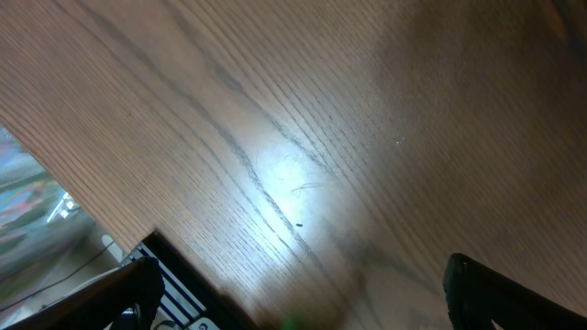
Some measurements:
proximity winner point column 480, row 211 vs point column 68, row 209: Point column 480, row 211
the bright glare at column 284, row 179 to point column 480, row 211 straight line: 0.166 meters
estimated depth of point column 410, row 114: 0.232 meters
camera range to point column 199, row 288: 0.337 meters
line length point column 68, row 209 to point column 410, row 114: 1.396 meters
viewer distance to the bright glare at column 284, row 179: 0.276 meters
